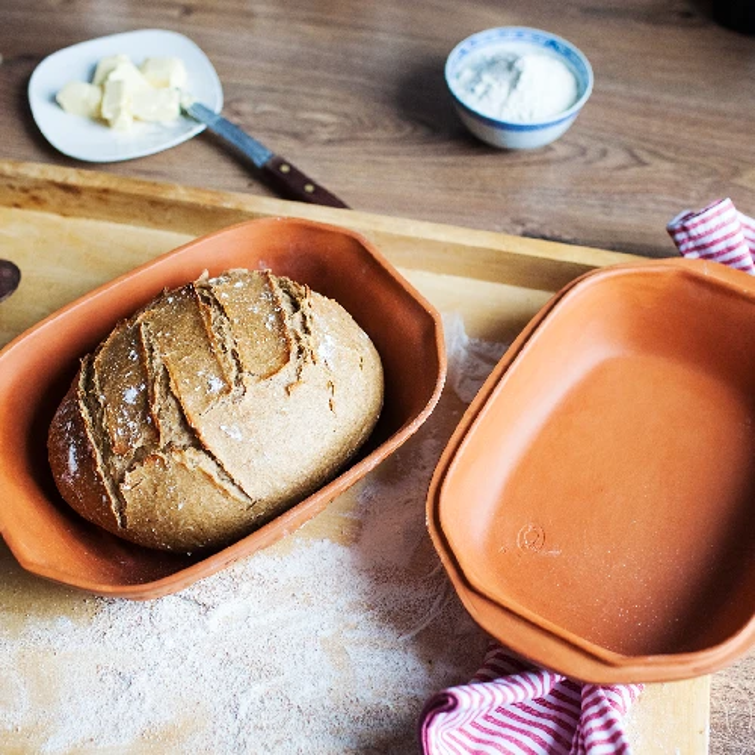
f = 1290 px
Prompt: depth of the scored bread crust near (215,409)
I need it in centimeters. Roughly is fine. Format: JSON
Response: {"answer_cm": 92}

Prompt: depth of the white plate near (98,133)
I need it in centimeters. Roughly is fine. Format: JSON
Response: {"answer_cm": 124}

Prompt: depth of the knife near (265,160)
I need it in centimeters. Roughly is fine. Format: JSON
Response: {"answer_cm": 120}

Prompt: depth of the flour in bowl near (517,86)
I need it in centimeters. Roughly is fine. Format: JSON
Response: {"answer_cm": 119}

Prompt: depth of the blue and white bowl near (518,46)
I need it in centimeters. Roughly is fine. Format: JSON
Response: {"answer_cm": 125}

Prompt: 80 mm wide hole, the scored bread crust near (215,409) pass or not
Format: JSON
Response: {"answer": false}

